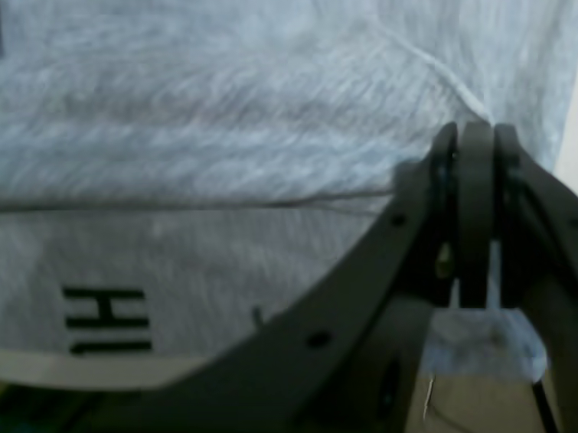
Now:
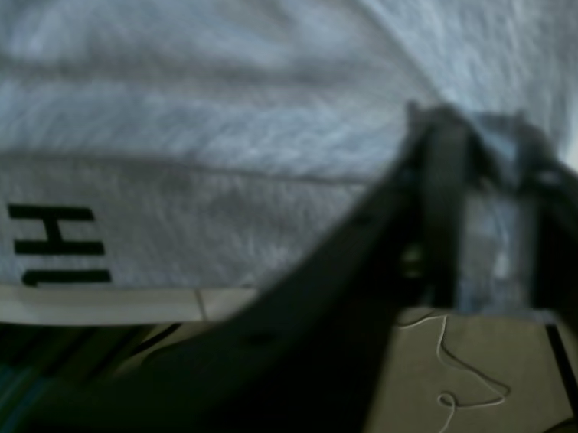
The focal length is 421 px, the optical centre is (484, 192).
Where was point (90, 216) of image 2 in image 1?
[141, 296]
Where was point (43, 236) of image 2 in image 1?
[95, 314]
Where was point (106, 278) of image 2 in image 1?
[147, 346]
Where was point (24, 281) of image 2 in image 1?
[72, 350]
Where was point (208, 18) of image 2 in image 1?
[253, 148]
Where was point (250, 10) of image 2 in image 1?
[285, 142]
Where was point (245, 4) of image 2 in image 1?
[281, 138]
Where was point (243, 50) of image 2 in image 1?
[277, 170]
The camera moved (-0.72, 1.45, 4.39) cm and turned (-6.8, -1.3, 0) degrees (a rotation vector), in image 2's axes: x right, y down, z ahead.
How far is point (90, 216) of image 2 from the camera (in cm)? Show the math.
Match in image 1: (141, 296)
Lens distortion: small
Corrected for the turn = (141, 296) rotated by (6.8, 1.3, 0) degrees = (164, 243)
Shift in x = 164 − 90 = 74 px
Pixels from centre = 164 − 484 = -320 px
Depth = (focal length × move right − pixels from centre × move ahead) ÷ shift = (421 × (-0.72) − (-320) × 4.39) ÷ 74 = (-303.12 − (-1404.8)) ÷ 74 = 1101.68 ÷ 74 = 14.9 cm
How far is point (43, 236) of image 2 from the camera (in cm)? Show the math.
Match in image 1: (95, 314)
Lens distortion: too large to triangulate
Estimated depth ≈ 15.1 cm
